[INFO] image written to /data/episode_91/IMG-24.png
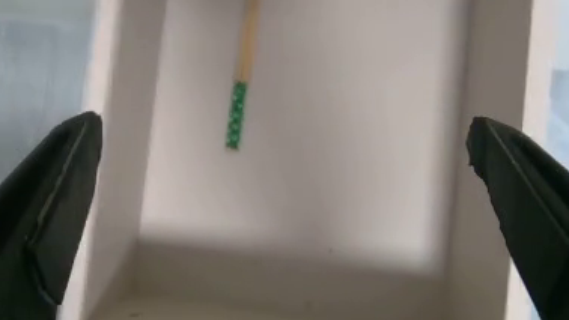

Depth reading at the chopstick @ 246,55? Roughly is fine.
51 centimeters
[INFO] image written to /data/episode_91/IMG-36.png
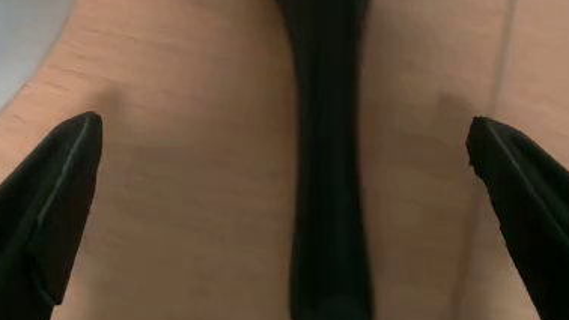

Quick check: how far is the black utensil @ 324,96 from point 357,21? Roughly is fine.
3 centimeters
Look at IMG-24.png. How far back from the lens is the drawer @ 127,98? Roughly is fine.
45 centimeters
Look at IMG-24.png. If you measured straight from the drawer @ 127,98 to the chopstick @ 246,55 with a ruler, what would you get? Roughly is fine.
14 centimeters
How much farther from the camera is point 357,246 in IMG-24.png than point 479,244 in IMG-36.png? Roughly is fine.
36 centimeters
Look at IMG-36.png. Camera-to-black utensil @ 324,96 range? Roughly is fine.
14 centimeters
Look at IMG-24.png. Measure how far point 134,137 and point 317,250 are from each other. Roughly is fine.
21 centimeters
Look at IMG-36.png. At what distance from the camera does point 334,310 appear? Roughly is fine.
13 centimeters
